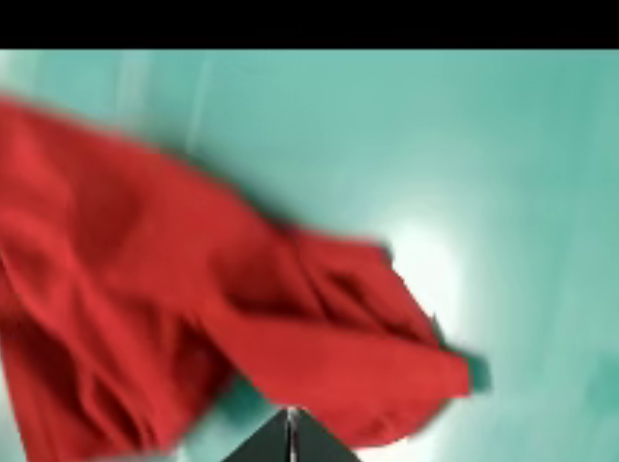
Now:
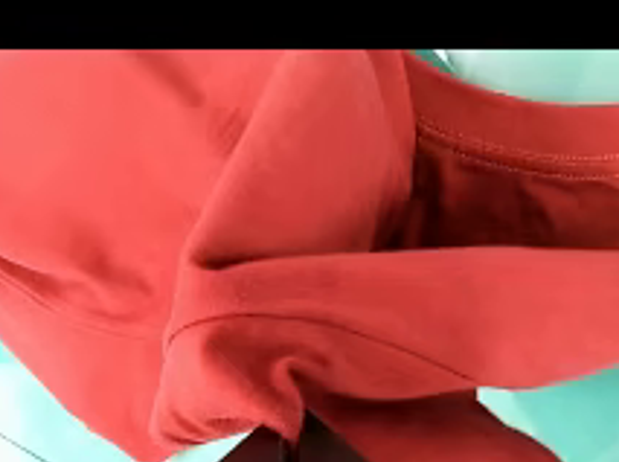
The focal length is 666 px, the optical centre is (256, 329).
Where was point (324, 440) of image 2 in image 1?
on the gripper
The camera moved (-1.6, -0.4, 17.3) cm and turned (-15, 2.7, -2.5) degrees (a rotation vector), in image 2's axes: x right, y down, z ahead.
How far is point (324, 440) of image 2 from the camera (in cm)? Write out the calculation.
Match in image 1: it moves with the camera, so can't triangulate
Estimated depth ~ 14.6 cm
